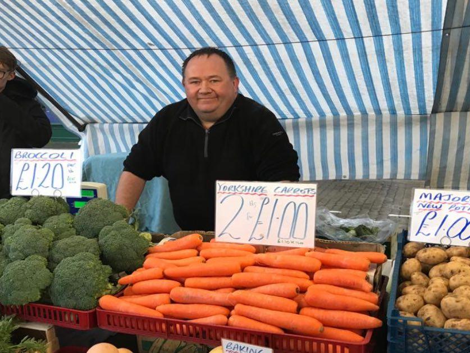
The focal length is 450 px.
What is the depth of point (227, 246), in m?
1.87
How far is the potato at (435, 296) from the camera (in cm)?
143.1
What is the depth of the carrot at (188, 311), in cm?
153.5
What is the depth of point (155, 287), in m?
1.68
